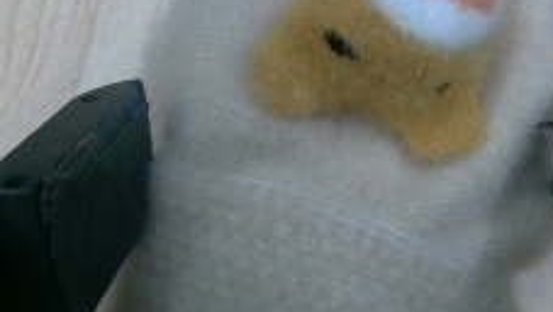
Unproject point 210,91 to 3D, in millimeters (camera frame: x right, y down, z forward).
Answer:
(-10, -10, 83)

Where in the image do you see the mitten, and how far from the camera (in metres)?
(342,293), 0.074 metres

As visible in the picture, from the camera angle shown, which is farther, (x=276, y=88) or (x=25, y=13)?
(x=25, y=13)

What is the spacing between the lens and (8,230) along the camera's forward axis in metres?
0.07

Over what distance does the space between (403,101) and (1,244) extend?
0.06 metres

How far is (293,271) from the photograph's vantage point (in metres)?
0.07

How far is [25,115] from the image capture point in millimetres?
135

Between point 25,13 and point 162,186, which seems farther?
point 25,13

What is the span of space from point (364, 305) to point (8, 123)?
10.3 centimetres

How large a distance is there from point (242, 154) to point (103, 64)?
7.4cm

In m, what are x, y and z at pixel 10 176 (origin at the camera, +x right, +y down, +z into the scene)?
(-0.033, 0.002, 0.070)

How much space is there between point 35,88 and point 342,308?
0.10m

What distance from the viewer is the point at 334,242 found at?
74mm

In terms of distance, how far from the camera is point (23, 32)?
141mm

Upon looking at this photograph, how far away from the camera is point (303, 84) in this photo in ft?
0.25

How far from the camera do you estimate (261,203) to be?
76mm

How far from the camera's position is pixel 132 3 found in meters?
0.14
